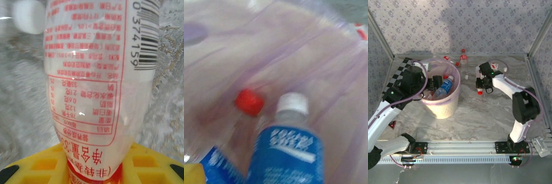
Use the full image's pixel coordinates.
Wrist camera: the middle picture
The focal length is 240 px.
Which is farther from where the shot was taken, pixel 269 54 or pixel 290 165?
pixel 269 54

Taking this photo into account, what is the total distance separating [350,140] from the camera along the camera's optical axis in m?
0.211

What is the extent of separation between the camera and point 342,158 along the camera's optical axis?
0.724 feet

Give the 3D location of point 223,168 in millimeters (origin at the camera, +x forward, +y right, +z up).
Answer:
(211, -46, -67)

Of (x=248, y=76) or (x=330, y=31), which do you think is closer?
(x=330, y=31)

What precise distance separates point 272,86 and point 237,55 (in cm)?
5.2

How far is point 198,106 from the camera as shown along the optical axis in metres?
0.248

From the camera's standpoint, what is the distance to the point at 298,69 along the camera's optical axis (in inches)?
8.73

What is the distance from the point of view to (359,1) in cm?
74.3

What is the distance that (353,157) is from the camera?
210 millimetres

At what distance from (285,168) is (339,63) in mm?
94

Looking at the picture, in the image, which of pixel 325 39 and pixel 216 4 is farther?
pixel 325 39

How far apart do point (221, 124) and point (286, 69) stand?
3.88 inches

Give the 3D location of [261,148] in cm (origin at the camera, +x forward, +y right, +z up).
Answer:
(19.7, -1.1, -4.6)

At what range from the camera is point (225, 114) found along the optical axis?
0.270m

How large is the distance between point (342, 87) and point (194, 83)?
0.139 m

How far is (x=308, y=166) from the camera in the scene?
184 millimetres
